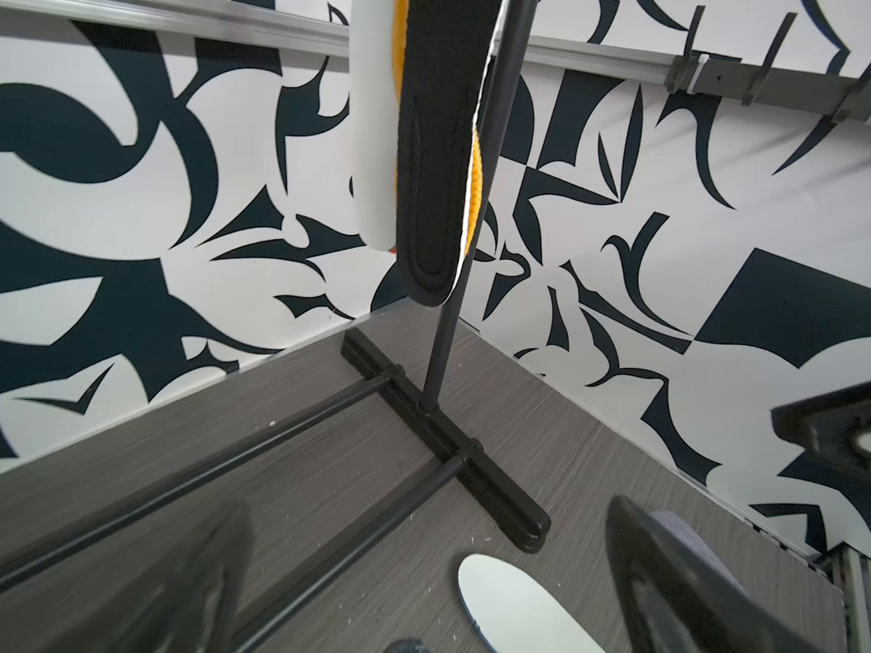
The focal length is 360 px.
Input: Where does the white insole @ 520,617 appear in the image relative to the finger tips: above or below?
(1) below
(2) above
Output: 1
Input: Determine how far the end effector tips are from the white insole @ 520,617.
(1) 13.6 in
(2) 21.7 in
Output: 1
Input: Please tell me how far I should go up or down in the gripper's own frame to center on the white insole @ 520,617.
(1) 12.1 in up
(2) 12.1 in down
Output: 2
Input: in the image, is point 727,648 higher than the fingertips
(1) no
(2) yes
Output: 1
